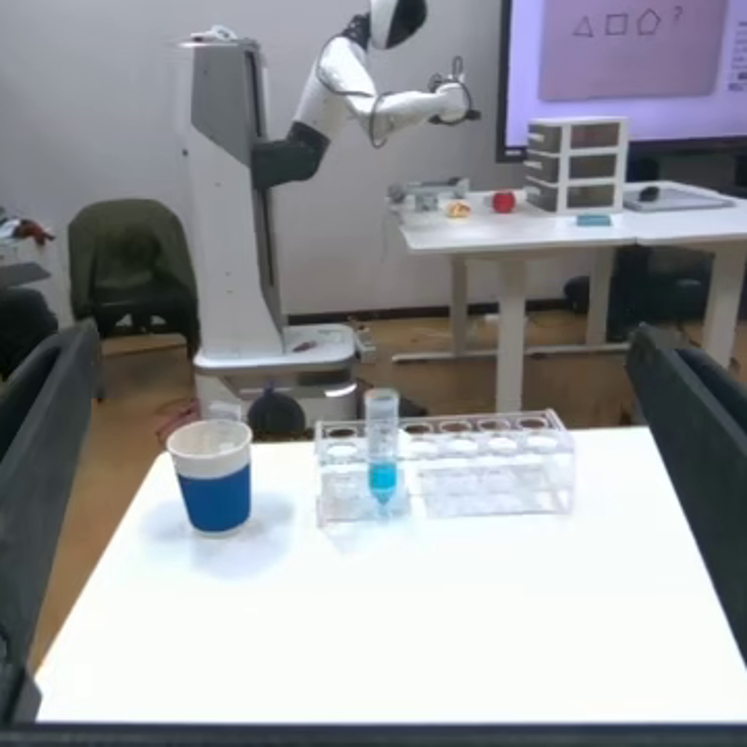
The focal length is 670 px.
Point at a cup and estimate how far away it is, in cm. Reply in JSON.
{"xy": [210, 445], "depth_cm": 62.6}
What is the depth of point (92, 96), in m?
3.282
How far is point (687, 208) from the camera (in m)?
2.084
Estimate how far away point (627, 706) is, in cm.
42.2
